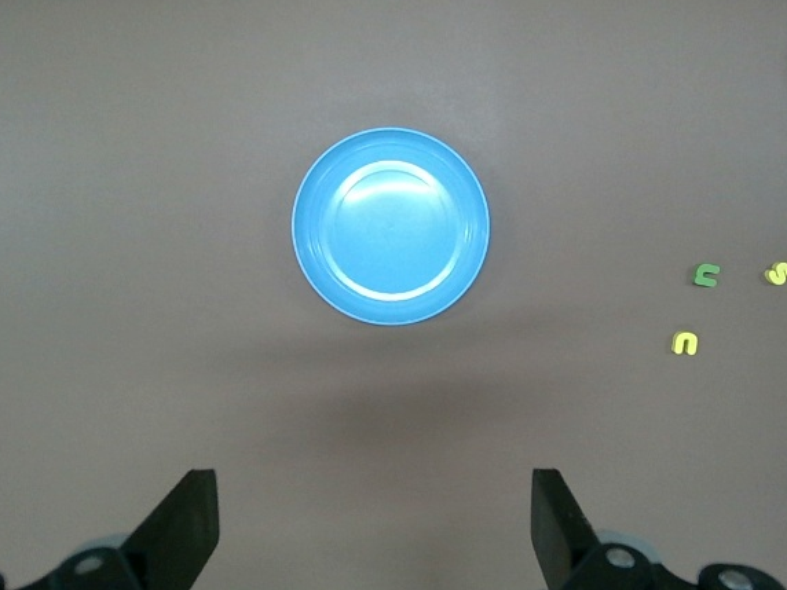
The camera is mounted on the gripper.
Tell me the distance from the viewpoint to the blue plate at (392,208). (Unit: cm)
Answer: I'd estimate 54.8cm.
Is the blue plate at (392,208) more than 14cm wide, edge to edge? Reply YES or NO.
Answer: YES.
